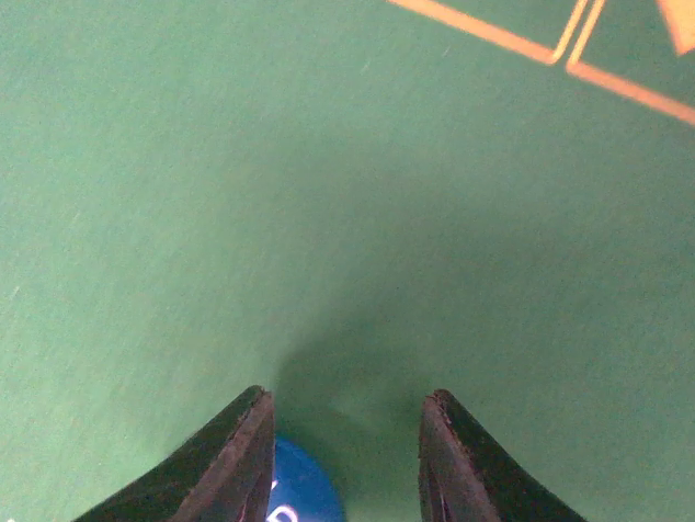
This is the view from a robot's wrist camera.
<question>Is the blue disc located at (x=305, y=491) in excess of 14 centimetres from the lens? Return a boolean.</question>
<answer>False</answer>
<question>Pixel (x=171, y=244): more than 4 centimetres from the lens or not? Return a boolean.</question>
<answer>True</answer>
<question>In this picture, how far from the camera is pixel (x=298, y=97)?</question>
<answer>About 9.8 centimetres.</answer>
